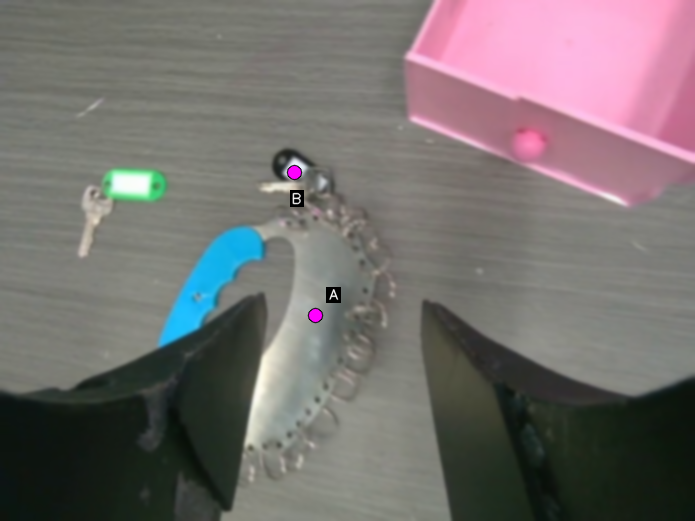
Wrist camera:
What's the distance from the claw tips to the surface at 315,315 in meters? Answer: 0.130
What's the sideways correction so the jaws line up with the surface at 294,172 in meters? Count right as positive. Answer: -0.035
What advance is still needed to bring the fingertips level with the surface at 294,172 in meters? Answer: 0.147
